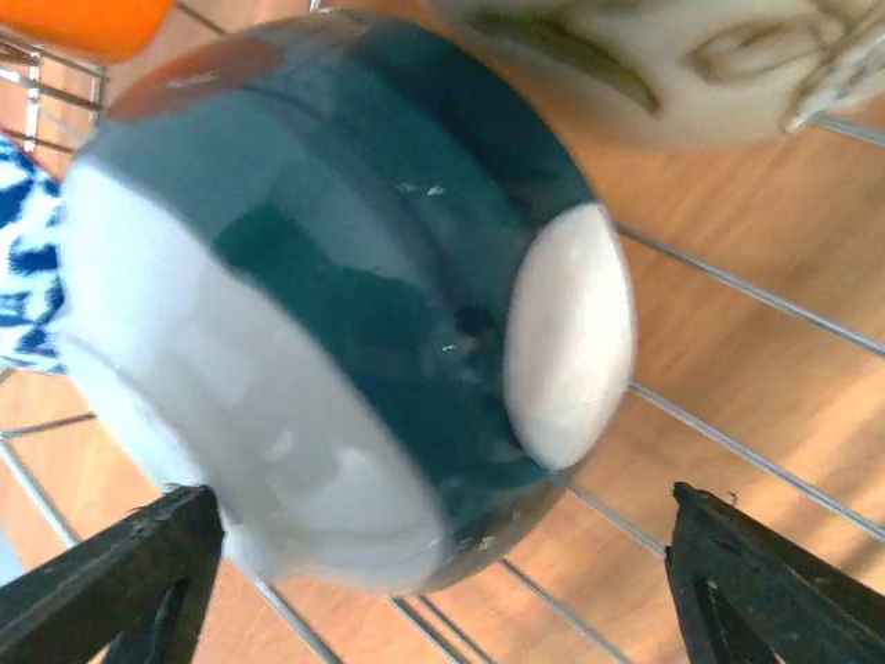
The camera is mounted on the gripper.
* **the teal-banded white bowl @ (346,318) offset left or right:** Left 1.3 cm.
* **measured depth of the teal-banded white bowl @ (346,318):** 7.6 cm.
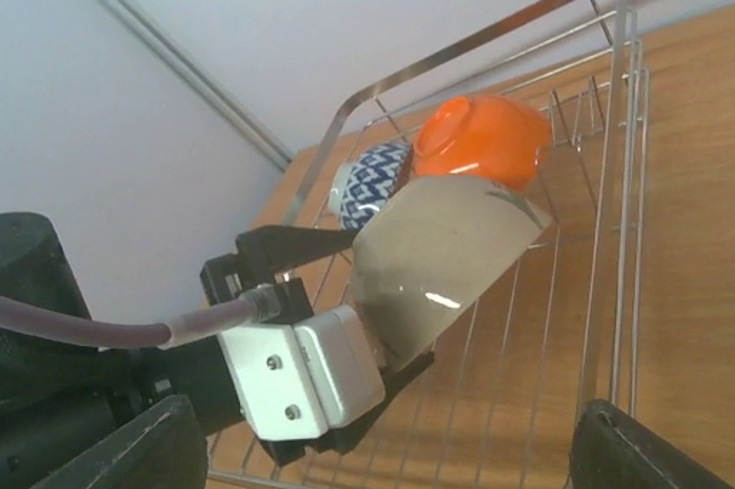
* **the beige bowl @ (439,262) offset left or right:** Right 2.3 cm.
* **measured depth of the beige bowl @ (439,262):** 25.7 cm.
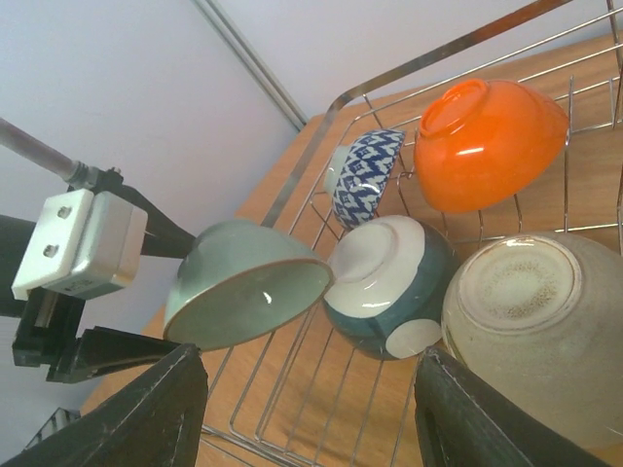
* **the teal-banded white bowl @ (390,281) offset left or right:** Right 5.3 cm.
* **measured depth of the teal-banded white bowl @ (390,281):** 25.8 cm.
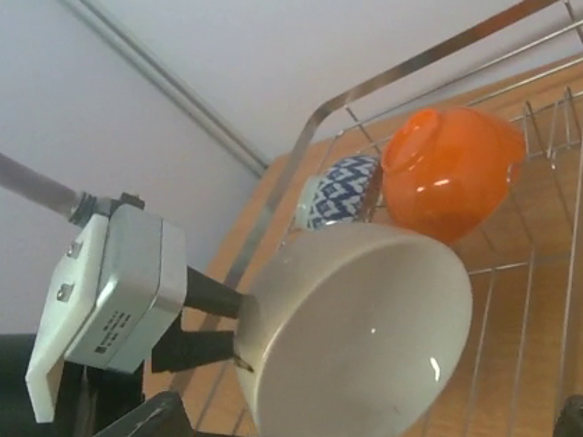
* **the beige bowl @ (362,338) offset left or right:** Left 0.6 cm.
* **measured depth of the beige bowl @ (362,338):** 25.8 cm.
